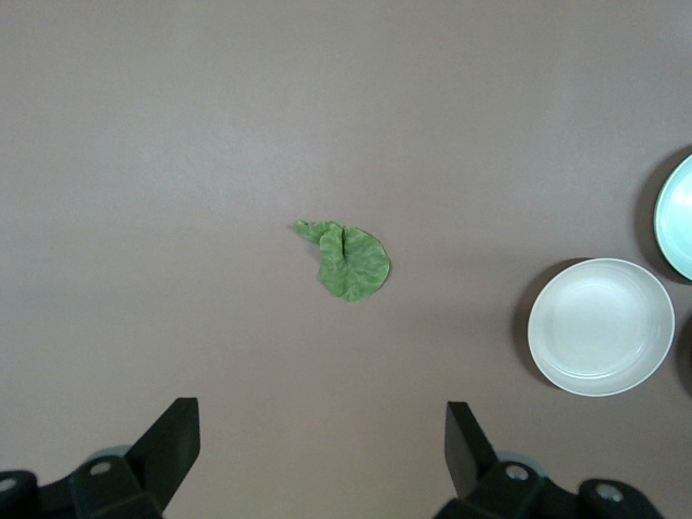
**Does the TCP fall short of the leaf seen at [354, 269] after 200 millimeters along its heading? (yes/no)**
yes

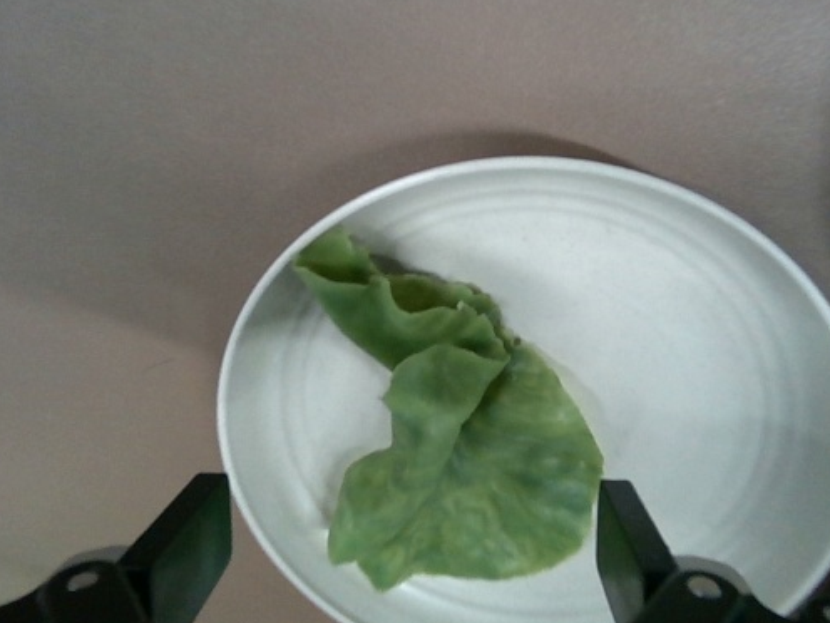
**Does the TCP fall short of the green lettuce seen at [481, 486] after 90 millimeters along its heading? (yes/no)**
no

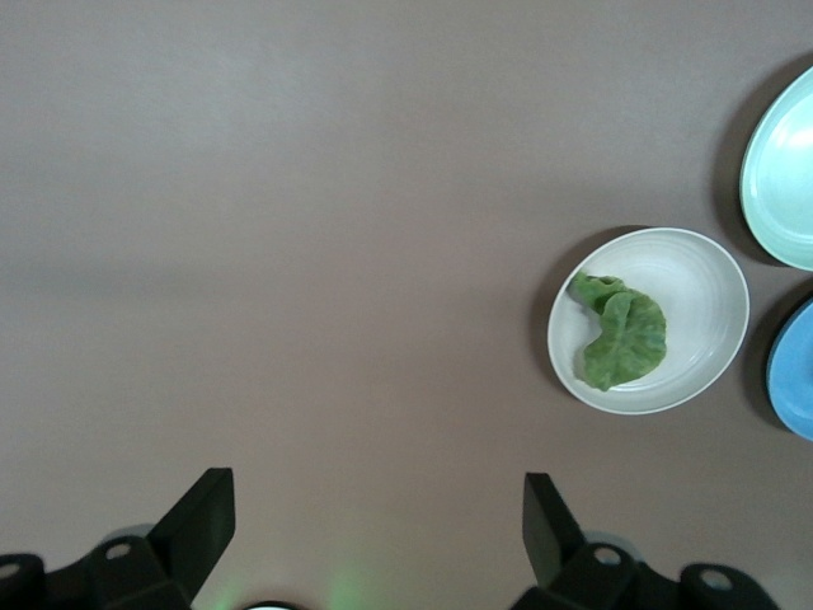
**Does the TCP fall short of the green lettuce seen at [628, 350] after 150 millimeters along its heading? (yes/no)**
yes

